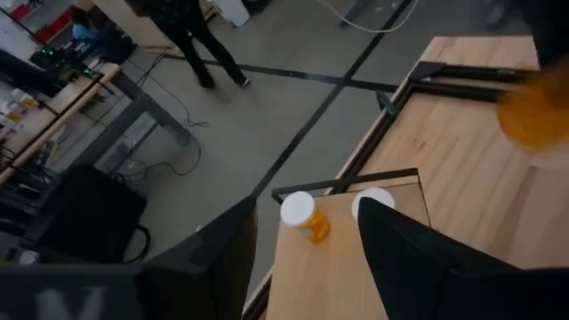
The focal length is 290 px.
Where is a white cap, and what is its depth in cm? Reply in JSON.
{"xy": [299, 205], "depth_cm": 34.6}
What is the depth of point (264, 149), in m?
2.130
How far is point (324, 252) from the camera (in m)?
0.369
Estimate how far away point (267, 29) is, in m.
3.415
